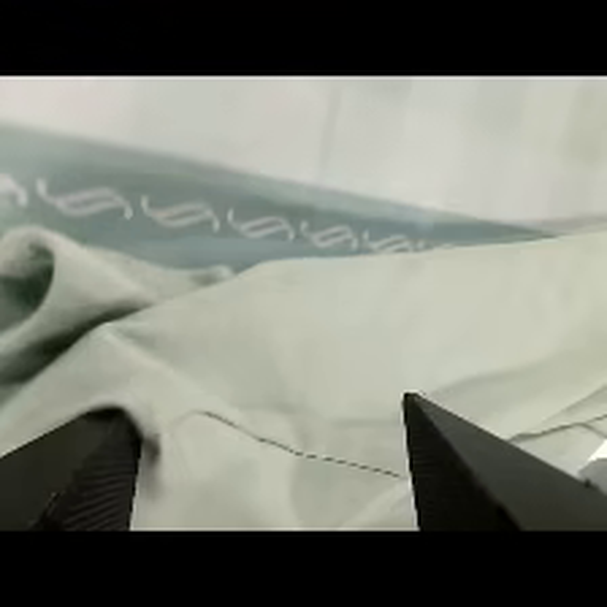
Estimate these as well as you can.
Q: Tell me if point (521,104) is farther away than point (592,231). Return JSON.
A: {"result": false}
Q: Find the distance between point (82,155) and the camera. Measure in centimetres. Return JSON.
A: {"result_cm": 21.4}
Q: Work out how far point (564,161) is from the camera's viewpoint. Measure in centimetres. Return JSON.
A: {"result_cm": 35.7}
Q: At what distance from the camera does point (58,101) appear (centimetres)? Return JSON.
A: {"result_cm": 20.4}
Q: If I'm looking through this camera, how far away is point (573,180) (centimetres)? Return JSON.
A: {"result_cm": 36.6}
